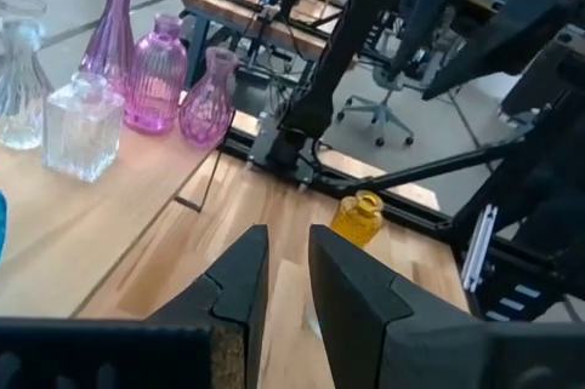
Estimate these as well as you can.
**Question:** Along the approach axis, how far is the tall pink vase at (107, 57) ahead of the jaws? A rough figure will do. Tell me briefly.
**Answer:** 36 cm.

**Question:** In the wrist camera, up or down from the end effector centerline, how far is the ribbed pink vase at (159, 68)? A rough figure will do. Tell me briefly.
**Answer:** A correction of 2 cm up.

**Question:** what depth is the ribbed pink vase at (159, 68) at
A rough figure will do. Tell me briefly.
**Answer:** Maybe 42 cm.

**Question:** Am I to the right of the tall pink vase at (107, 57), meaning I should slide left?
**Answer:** Yes

